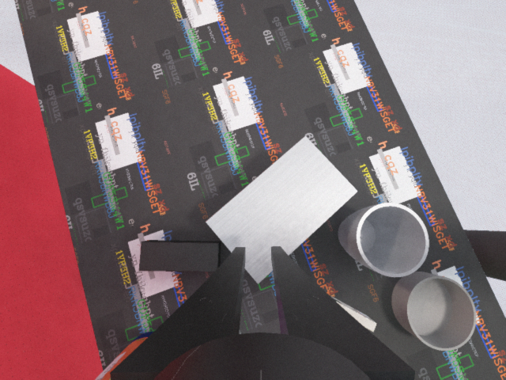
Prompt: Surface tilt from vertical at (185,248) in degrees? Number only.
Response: 90

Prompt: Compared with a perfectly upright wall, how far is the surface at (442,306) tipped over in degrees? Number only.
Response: 90

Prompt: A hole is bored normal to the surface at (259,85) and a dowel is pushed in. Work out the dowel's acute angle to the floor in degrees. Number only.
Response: 90

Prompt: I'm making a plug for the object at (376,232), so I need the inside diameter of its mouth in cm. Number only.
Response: 7

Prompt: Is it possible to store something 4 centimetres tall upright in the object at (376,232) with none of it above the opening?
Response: yes

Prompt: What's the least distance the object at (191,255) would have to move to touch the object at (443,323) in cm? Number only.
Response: 23

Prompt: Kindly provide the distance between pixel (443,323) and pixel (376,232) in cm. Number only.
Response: 14

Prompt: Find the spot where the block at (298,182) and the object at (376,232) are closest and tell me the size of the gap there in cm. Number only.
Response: 2

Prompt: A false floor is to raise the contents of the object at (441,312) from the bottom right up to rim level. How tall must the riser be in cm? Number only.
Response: 3

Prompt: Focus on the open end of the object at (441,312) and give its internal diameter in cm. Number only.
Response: 8

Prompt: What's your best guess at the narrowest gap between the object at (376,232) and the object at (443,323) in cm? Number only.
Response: 4

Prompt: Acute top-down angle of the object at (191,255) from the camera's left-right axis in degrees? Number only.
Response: 1

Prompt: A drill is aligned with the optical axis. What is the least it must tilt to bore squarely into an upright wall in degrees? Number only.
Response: 82

